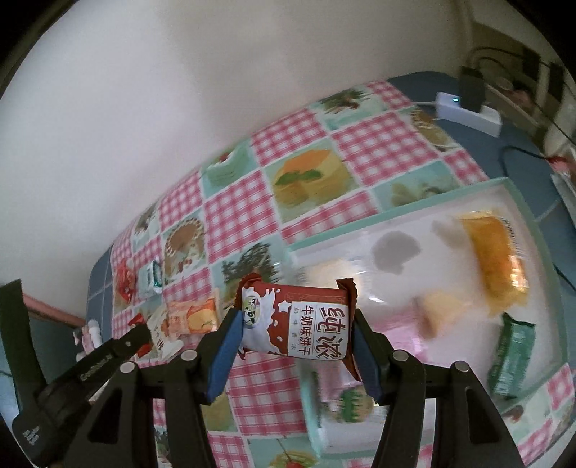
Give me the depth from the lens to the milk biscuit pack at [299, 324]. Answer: 4.2 inches
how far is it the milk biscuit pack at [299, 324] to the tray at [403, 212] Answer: 6.6 inches
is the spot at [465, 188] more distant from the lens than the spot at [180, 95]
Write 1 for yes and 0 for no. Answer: 0
